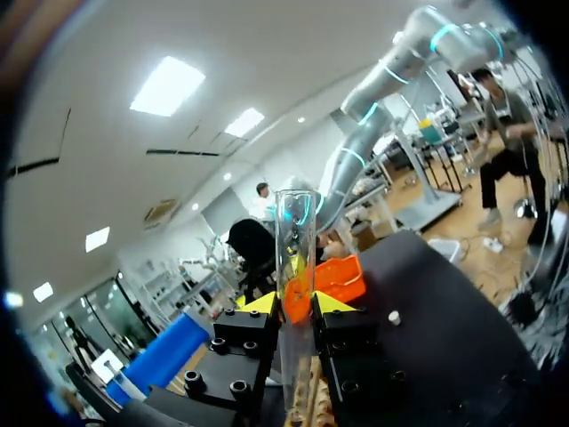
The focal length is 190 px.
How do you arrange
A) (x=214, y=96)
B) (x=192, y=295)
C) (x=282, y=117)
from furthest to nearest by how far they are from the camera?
(x=282, y=117), (x=192, y=295), (x=214, y=96)

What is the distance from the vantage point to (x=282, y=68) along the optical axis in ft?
6.31

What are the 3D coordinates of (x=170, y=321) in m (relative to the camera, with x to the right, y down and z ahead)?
(-2.791, 2.235, 3.165)

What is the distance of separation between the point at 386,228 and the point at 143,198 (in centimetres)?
400.8

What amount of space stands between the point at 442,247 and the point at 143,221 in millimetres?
4934

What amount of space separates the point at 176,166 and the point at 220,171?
1.40m

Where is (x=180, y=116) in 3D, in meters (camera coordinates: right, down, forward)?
(-1.327, -1.246, 1.672)

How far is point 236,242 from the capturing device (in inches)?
12.48

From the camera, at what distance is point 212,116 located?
6.963 ft

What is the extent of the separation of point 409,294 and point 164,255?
540.3 cm

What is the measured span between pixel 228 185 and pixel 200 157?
250.7 cm

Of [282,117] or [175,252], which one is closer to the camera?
[282,117]

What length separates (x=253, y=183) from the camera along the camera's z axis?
5.51 metres

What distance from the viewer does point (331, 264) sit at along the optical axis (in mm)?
619

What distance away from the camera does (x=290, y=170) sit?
5239 millimetres

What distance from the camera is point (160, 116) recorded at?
4.611ft

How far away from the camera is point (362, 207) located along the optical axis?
2942mm

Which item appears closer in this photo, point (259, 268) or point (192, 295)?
point (259, 268)

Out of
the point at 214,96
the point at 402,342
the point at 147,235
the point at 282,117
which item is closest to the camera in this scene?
the point at 402,342

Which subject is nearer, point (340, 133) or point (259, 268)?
point (259, 268)

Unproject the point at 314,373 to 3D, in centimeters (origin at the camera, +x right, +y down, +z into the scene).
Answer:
(3.4, 24.6, 23.6)

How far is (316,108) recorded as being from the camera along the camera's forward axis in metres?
3.87

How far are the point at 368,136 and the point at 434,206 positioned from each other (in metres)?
1.96
